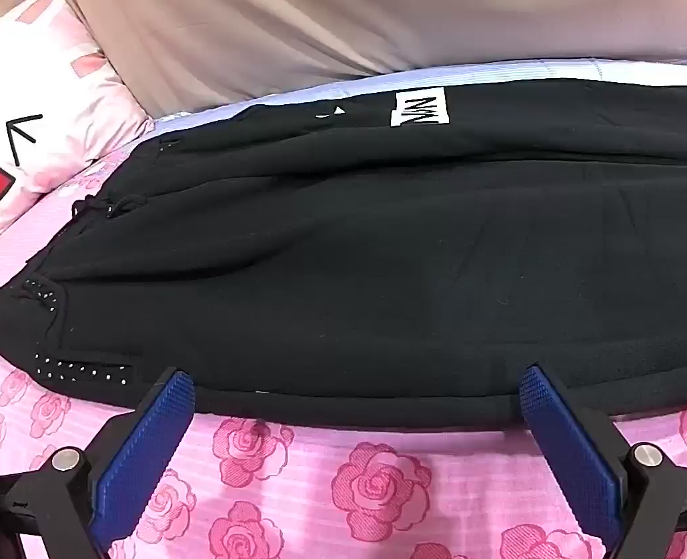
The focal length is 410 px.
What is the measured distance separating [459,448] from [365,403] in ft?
0.121

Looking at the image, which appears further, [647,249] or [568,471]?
[647,249]

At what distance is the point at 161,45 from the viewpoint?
0.495 meters

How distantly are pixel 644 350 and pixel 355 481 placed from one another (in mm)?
113

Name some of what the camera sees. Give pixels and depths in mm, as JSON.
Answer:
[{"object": "pants", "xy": [424, 262], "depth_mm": 176}, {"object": "sheet", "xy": [331, 516], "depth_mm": 125}]

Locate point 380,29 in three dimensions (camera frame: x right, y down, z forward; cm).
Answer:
(4.2, -29.9, 43.0)

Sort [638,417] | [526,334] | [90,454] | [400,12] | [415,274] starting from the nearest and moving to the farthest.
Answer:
[90,454]
[638,417]
[526,334]
[415,274]
[400,12]

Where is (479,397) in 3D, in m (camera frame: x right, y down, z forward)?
(0.045, 0.040, 0.130)

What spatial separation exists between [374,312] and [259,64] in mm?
476

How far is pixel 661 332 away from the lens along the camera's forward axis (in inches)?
4.70

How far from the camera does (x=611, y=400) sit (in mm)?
110

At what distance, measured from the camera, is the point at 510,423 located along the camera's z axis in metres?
0.125

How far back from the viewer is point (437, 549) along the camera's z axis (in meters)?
0.106

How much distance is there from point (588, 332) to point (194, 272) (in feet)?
0.628

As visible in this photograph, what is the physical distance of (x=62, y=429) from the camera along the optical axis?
0.183m

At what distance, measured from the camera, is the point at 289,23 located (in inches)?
17.39

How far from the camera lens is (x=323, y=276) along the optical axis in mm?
187

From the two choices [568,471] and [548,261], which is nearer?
[568,471]
